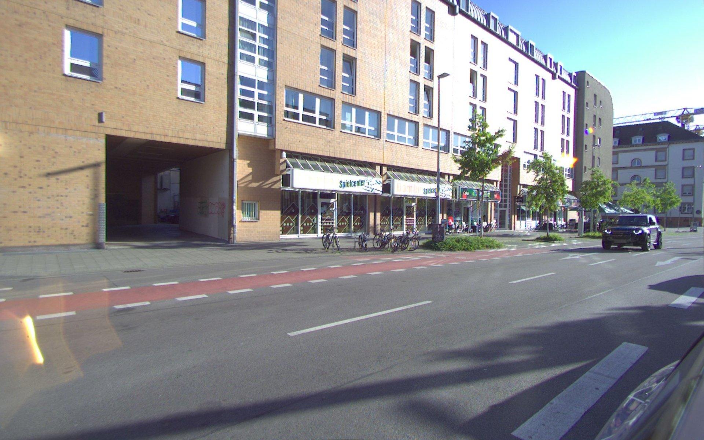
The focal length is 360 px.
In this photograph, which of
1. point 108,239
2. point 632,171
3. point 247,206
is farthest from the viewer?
point 632,171

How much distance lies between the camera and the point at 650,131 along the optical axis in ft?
233

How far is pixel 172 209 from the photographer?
35274 mm

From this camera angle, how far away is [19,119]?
40.9 feet

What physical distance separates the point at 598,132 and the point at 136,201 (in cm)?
5611

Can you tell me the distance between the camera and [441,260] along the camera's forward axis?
1311 cm

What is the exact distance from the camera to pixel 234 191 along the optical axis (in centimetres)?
1734

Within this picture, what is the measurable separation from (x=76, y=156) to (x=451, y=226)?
2562cm

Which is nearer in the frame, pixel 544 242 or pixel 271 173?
pixel 271 173

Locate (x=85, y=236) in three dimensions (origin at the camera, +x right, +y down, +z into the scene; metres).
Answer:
(-9.88, 0.74, 13.73)

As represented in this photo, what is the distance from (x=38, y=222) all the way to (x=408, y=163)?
66.0ft

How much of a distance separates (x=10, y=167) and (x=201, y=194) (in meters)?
8.72

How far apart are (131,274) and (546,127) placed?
141ft

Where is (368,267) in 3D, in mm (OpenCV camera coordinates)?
(634, 1505, 10982)

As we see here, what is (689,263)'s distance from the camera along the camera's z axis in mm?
12497

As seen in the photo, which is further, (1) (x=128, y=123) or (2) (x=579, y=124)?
(2) (x=579, y=124)

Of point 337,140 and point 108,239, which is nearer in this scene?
point 108,239

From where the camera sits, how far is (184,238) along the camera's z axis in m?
17.3

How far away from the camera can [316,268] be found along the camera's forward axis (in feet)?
35.4

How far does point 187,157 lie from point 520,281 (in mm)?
18897

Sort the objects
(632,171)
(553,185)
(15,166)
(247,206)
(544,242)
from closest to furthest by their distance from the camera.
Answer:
(15,166), (247,206), (544,242), (553,185), (632,171)

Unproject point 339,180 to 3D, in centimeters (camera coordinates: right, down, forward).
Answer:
(-43, -198, 2096)

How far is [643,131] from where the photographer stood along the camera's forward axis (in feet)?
236
